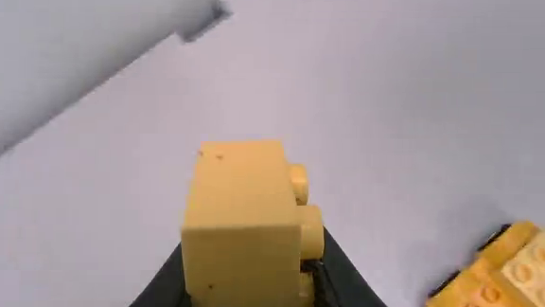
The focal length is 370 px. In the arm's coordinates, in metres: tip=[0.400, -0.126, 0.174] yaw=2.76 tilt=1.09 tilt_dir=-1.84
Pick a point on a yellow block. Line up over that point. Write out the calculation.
Yellow block: at (241, 227)
Going straight down, the gripper lands at: (255, 241)
Gap right in the picture ≈ 0.006 m, after correcting for the viewing angle (in raw pixels, the point is left of the landing spot)
Gap up in the picture ≈ -0.009 m, after correcting for the viewing angle (in raw pixels, the point is above the landing spot)
Picture right, in the arm's axes = (cos(yaw), sin(yaw)) = (cos(2.76), sin(2.76)) = (-0.928, 0.372)
Picture up, in the arm's axes = (-sin(yaw), cos(yaw)) = (-0.372, -0.928)
Move = gap right × picture right + gap up × picture up = 0.006 × (-0.928, 0.372) + (-0.009) × (-0.372, -0.928) = (-0.002, 0.011) m
Goal = tip + move = (0.400, -0.126) + (-0.002, 0.011) = (0.398, -0.115) m
Length of the move = √((-0.002)² + 0.011²) = 0.011 m
Lined up before the move (within 0.02 m)? 0.011 < 0.02, so yes
